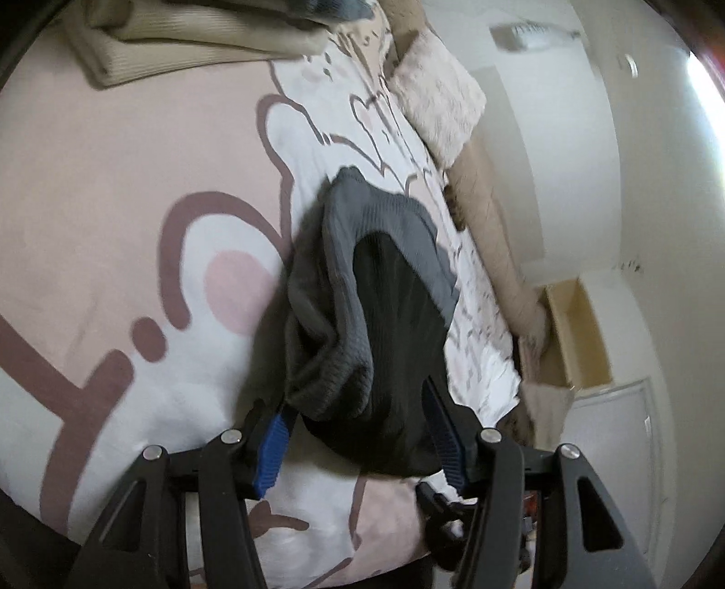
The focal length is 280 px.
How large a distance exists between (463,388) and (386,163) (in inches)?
16.43

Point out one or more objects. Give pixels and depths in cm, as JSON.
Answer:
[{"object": "long beige bolster", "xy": [490, 225], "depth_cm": 110.6}, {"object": "fluffy pillow", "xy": [439, 97], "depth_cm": 64.6}]

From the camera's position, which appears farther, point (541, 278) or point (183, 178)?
point (541, 278)

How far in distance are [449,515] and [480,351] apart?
0.573 metres

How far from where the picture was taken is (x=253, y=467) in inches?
2.55

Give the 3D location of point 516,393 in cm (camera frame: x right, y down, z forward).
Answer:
(48.6, 30.3, 74.9)

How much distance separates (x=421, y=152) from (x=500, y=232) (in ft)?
2.206

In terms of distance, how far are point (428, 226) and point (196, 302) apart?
0.217 metres

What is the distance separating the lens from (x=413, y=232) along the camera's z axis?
0.771 ft

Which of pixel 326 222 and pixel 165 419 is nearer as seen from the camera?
pixel 165 419

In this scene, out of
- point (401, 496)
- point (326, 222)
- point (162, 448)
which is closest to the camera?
point (162, 448)

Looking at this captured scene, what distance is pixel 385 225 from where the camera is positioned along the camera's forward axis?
0.684 feet

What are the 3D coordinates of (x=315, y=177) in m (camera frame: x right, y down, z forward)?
(-0.037, -0.095, 0.210)

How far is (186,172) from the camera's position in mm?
101

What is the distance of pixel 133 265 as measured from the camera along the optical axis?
0.073 m

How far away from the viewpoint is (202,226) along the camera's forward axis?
106mm

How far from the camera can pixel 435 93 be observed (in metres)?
0.635

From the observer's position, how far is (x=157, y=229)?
8.4 cm
